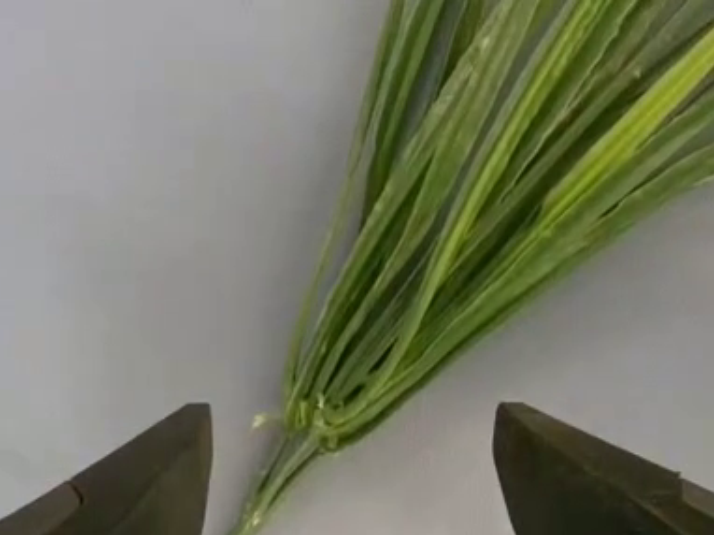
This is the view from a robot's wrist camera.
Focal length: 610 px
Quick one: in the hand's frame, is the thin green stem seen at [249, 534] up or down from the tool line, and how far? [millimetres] 43 down
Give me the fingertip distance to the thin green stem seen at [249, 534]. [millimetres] 58
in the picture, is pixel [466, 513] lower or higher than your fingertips lower
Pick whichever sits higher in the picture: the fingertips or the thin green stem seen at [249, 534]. the fingertips
